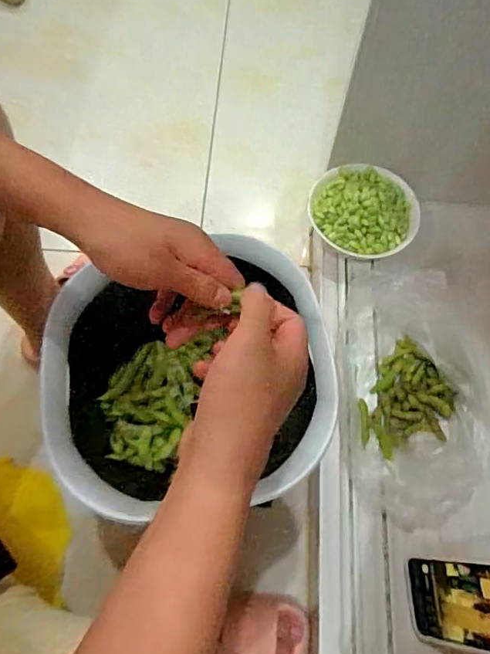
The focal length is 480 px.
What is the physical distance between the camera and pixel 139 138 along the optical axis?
1027mm

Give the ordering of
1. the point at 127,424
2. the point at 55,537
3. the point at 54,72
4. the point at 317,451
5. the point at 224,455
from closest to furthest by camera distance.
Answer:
the point at 224,455 → the point at 317,451 → the point at 127,424 → the point at 55,537 → the point at 54,72

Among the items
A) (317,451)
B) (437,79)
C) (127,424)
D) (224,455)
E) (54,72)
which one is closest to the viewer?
(224,455)

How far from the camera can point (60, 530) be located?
2.259 feet

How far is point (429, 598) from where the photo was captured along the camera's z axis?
52.9 centimetres

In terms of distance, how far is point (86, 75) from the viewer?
1.071 meters

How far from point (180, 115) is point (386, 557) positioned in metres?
0.939

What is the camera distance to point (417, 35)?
1.855 ft

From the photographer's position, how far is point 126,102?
1.056 meters

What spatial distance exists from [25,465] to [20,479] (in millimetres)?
28

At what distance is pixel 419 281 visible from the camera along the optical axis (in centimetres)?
61.0

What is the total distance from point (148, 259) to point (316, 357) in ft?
0.740

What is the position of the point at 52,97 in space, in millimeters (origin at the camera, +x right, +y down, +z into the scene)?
(-434, -524, 1043)

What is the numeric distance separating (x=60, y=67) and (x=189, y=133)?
0.349 meters

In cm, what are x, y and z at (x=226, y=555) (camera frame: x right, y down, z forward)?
(-0.8, 10.6, 23.4)

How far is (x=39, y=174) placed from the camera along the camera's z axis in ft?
1.008

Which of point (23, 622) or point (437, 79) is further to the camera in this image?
point (437, 79)

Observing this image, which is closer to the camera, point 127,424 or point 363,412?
point 127,424

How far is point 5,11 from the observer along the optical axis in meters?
1.048

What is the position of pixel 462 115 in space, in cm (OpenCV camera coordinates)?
(31.0, -30.4, 64.7)

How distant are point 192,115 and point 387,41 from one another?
0.557 meters

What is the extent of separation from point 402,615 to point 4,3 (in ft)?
4.569

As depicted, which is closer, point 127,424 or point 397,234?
point 127,424
